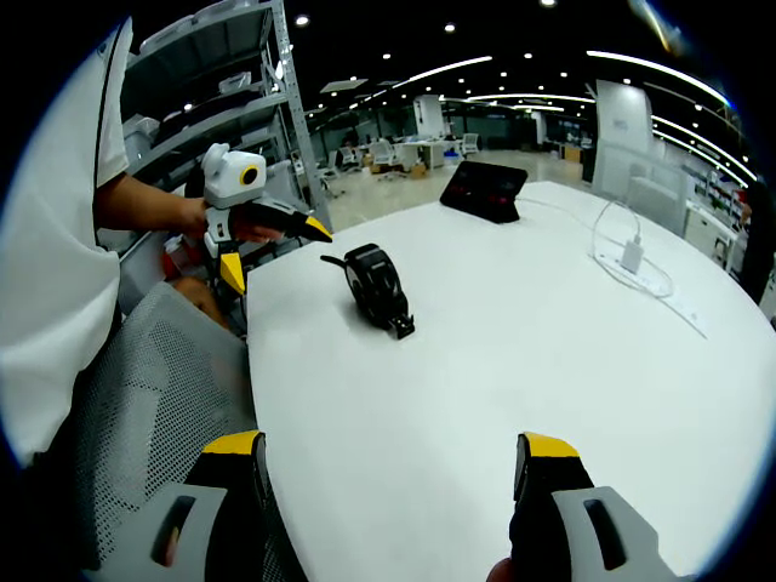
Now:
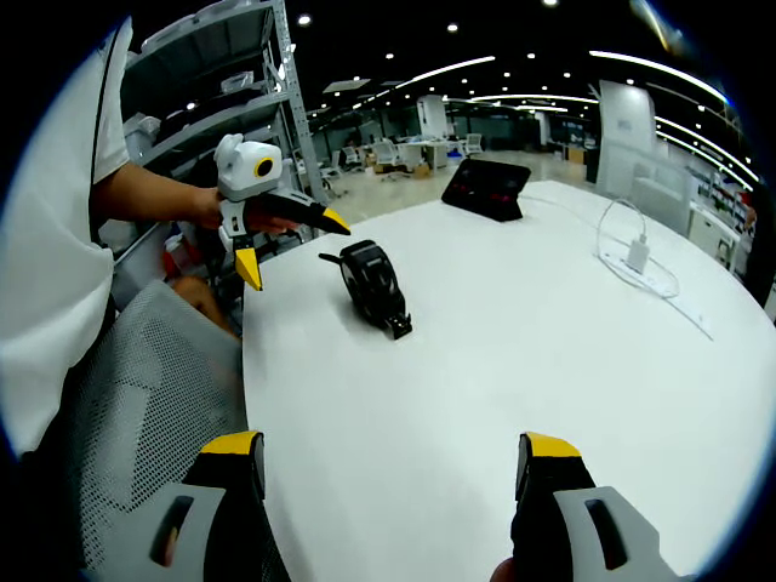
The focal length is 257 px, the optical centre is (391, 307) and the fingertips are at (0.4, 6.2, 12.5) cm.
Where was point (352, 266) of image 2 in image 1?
[357, 269]
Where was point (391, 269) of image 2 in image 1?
[394, 272]
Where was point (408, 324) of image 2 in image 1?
[410, 325]
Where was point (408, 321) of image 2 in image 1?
[410, 322]
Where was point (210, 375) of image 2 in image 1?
[214, 375]
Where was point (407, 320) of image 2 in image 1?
[410, 320]
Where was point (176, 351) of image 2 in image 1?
[183, 353]
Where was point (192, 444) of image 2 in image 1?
[201, 445]
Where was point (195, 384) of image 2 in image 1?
[201, 385]
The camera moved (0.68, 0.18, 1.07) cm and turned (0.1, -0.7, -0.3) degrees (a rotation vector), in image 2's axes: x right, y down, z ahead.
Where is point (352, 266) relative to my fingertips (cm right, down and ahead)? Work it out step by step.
Same point in image 1: (357, 269)
Lens distortion: small
Without the rotation = (357, 269) rotated by (-0.1, 0.7, 0.3) degrees = (360, 269)
Parallax in x = 360 - 352 = 8 px, too small to triangulate
Depth by eye ~ 27.0 cm
Right of the camera = (x - centre x) * depth / focal length = (352 - 391) * 27.0 / 257 = -4.1 cm
Down from the camera = (y - centre y) * depth / focal length = (266 - 307) * 27.0 / 257 = -4.3 cm
Offset = (right, down, depth) - fingertips = (-4.1, -4.3, 27.0) - (0.4, 6.2, 12.5) = (-4.5, -10.5, 14.5) cm
If I closed now, would that point be between the fingertips? no
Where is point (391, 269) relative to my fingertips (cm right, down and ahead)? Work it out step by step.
Same point in image 1: (394, 272)
Lens distortion: small
Without the rotation = (394, 272) rotated by (-0.1, 0.7, 0.3) degrees = (397, 272)
Parallax in x = 397 - 391 = 6 px, too small to triangulate
Depth by eye ~ 26.8 cm
Right of the camera = (x - centre x) * depth / focal length = (391 - 391) * 26.8 / 257 = 0.0 cm
Down from the camera = (y - centre y) * depth / focal length = (269 - 307) * 26.8 / 257 = -4.0 cm
Offset = (right, down, depth) - fingertips = (0.0, -4.0, 26.8) - (0.4, 6.2, 12.5) = (-0.4, -10.2, 14.3) cm
If I closed now, would that point be between the fingertips? no
